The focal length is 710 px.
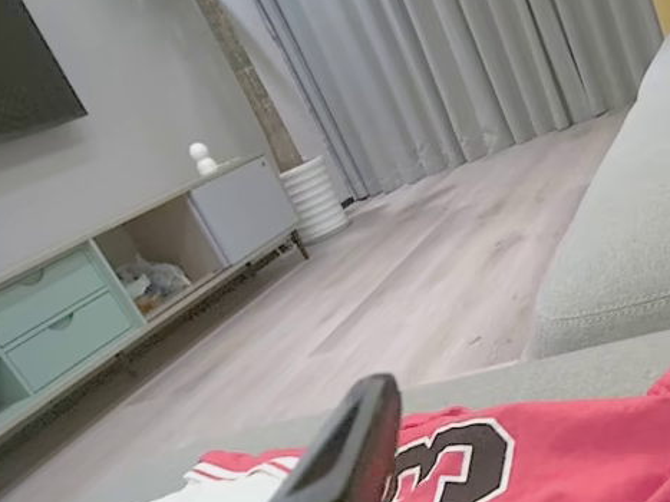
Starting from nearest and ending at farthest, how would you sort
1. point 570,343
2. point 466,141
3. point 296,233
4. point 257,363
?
point 570,343 → point 257,363 → point 296,233 → point 466,141

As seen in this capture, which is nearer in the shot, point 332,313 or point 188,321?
point 332,313

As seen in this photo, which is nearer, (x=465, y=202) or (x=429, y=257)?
(x=429, y=257)

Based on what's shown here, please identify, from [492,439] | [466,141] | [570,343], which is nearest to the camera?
[492,439]

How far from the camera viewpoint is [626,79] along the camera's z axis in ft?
11.159

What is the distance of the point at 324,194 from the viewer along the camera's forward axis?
359.6 cm

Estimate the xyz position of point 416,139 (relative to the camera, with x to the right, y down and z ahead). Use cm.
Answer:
(45.4, -61.4, 404.3)

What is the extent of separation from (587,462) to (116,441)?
79.07 inches

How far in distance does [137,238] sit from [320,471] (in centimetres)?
306.4

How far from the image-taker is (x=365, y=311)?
212.5 cm

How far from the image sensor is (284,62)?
4236 mm

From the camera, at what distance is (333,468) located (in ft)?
0.294

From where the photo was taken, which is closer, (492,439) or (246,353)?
(492,439)

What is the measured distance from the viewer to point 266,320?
8.442ft

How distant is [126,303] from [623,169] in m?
1.991

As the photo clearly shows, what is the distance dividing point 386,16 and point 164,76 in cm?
116.1

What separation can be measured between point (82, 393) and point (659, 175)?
2470 mm

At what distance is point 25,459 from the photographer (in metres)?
2.356

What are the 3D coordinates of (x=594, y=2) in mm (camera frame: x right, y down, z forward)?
(1228, -1210, 3364)

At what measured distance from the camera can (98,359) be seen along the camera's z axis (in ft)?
7.864

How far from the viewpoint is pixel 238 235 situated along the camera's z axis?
9.912 ft

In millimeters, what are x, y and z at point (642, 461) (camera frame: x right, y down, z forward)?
(109, 76, 235)

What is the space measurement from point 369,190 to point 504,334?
2.856 meters
